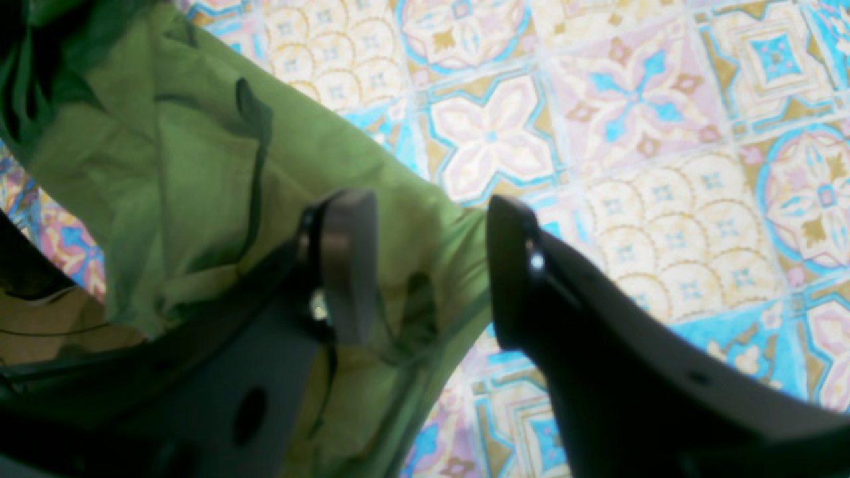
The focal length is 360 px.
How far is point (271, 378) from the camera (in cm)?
7.5
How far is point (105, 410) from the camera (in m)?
0.045
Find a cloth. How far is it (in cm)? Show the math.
Position in the image: (181, 150)
Edges: (139, 329), (297, 91)
Span in pixels = √((297 − 139)² + (329 − 91)²) = 286 px
Physical span ≈ 16.2 cm
Depth = focal length × physical span ÷ span in pixels = 360 × 16.2 ÷ 286 = 20.4 cm
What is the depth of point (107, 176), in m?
0.208
